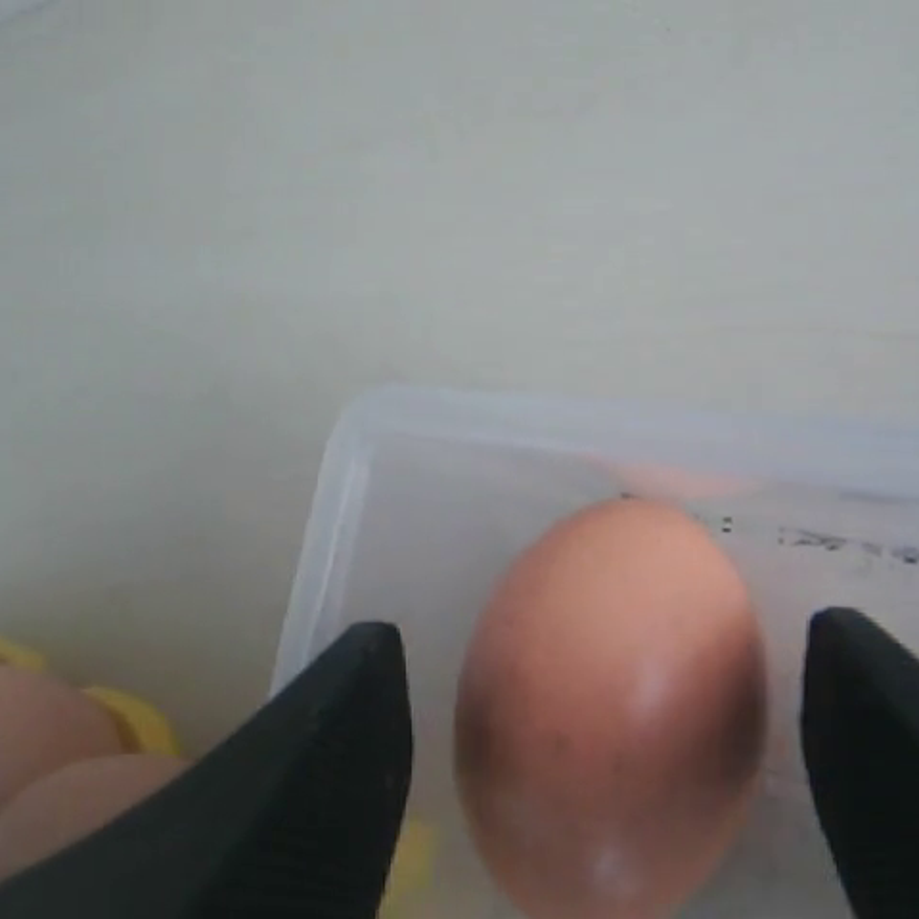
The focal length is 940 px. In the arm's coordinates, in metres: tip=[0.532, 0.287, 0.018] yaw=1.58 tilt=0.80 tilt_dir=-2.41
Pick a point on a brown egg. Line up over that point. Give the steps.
Brown egg: pixel (607, 726)
Where the gripper would land: (602, 685)
Offset right in the picture ≈ 0.002 m
Offset up in the picture ≈ -0.004 m
Picture right, in the arm's axes = (cos(yaw), sin(yaw)) = (cos(1.58), sin(1.58)) = (-0.009, 1.000)
Picture up, in the arm's axes = (-sin(yaw), cos(yaw)) = (-1.000, -0.009)
Move = offset right × picture right + offset up × picture up = 0.002 × (-0.009, 1.000) + (-0.004) × (-1.000, -0.009) = (0.004, 0.002) m
Target = tip + move = (0.532, 0.287) + (0.004, 0.002) = (0.536, 0.289) m
Distance to move = √(0.004² + 0.002²) = 0.004 m
Lined up already (within 0.02 m)? 0.004 < 0.02, so yes
